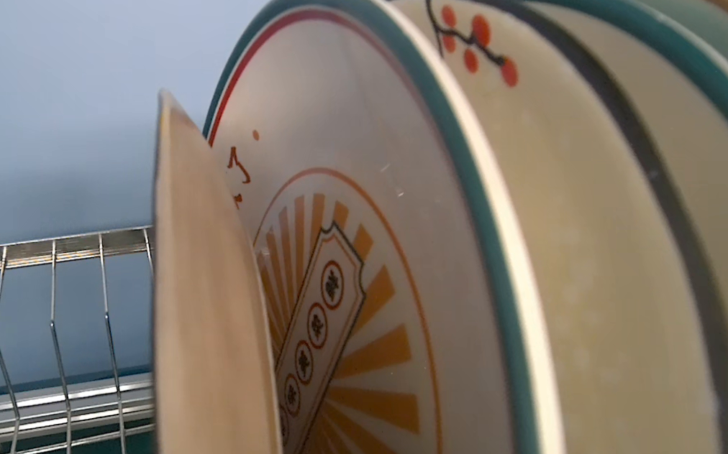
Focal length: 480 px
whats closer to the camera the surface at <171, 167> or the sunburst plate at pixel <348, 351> The surface at <171, 167>.
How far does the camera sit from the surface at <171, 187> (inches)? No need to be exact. 3 inches.
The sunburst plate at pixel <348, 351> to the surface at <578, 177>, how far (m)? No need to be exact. 0.06 meters.
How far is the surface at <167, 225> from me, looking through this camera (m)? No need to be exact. 0.07 meters.
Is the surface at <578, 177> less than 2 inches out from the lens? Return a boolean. False
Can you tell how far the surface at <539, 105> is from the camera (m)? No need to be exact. 0.09 meters.
